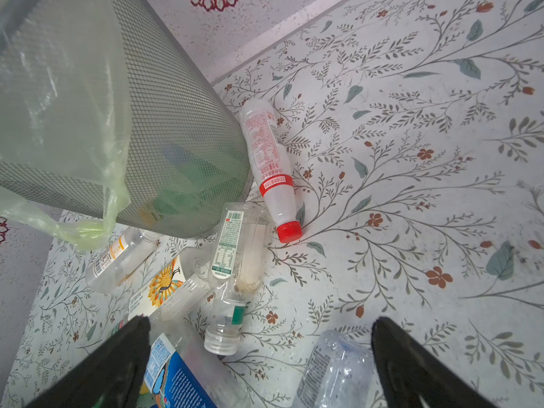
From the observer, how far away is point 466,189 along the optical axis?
0.24 metres

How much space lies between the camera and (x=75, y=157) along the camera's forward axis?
162 mm

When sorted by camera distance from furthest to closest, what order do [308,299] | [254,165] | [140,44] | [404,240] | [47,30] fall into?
[254,165] > [308,299] > [404,240] > [140,44] > [47,30]

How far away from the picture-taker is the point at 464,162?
0.819ft

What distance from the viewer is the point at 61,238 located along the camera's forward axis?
0.21 meters

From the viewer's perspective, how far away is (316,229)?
29.7 cm

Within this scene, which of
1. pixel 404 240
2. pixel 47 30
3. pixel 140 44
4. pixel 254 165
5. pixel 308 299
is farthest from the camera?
pixel 254 165

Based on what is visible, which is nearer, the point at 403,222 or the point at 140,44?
the point at 140,44

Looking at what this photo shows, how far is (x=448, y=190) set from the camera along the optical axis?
24.8 cm

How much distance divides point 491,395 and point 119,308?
50.0 centimetres

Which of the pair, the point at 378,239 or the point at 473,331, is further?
the point at 378,239

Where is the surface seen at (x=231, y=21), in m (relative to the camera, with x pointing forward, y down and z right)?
(0.466, -0.354, -0.085)

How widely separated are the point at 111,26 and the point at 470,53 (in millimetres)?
380

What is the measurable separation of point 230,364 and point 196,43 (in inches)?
22.35

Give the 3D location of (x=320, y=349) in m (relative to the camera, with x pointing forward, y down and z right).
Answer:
(0.207, 0.119, 0.042)

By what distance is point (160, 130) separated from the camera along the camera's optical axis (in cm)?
22.1

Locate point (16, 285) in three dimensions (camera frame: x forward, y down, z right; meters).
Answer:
(0.586, 0.202, -0.679)

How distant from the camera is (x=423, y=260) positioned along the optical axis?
0.777 feet

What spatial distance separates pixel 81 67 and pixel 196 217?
201 millimetres

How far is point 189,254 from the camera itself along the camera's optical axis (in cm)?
30.6

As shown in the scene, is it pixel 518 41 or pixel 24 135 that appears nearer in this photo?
pixel 24 135

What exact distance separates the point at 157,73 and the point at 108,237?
0.15 metres

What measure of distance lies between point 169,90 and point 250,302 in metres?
0.25
